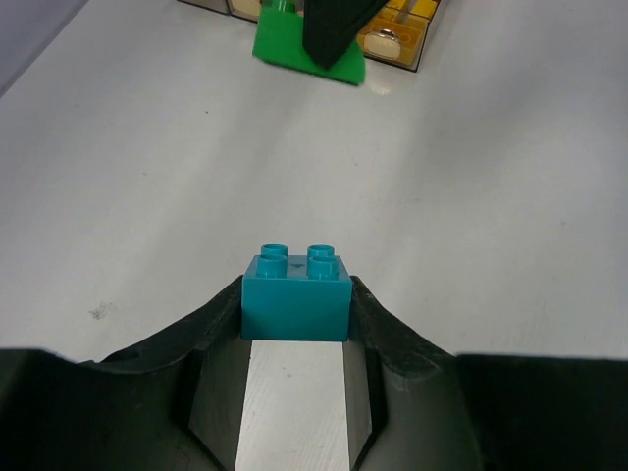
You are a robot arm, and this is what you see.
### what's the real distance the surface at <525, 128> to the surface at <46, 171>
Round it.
49 cm

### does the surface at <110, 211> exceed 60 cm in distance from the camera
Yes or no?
no

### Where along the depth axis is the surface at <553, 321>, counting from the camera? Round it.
31 cm

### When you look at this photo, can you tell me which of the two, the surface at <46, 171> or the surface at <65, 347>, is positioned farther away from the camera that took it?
the surface at <46, 171>

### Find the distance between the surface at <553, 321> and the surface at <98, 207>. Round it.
42 cm

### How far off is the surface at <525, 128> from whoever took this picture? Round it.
38 cm

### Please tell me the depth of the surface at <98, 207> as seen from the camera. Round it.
37 cm

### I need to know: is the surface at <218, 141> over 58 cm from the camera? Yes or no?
no

